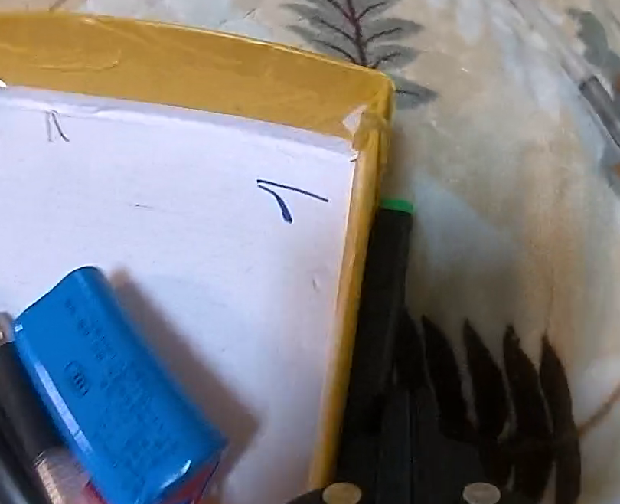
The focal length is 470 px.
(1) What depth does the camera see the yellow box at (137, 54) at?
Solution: Roughly 5.3 inches.
